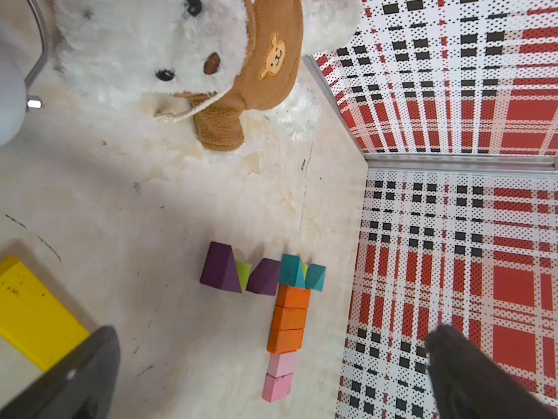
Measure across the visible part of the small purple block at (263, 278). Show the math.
Actual span: about 4.3 cm
Endpoints: (261, 293), (266, 258)
Apparent span = sqrt((266 - 261)^2 + (293 - 258)^2) = 35 px
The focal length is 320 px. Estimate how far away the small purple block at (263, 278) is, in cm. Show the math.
Distance = focal length * actual span / apparent span = 320 * 4.3 / 35 = 39.3 cm
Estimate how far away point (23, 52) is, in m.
0.195
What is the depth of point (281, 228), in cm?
47.6
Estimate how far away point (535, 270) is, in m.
0.677
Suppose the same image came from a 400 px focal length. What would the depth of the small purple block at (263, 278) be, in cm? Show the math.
Distance = focal length * actual span / apparent span = 400 * 4.3 / 35 = 49.1 cm
